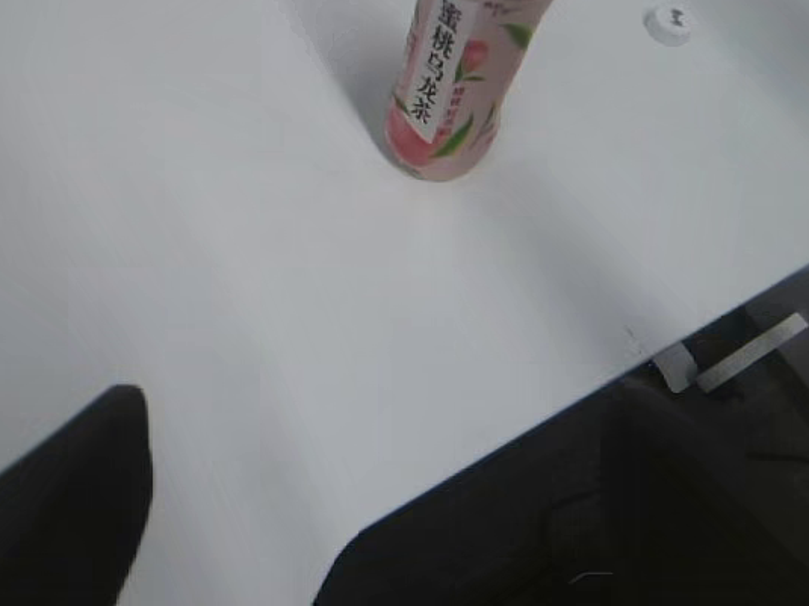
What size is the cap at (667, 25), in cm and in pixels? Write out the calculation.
True span ≈ 2.8 cm
Edge pixels: (667, 6), (667, 46)
Apparent span = 46 - 6 = 40 px
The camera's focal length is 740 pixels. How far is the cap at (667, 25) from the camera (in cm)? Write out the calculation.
Distance from the camera = focal length * true span / apparent span = 740 * 2.8 / 40 = 51.8 cm
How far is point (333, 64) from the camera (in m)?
0.455
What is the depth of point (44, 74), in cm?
43.3
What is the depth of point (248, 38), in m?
0.460
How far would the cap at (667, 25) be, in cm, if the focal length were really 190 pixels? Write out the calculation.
Distance from the camera = focal length * true span / apparent span = 190 * 2.8 / 40 = 13.3 cm
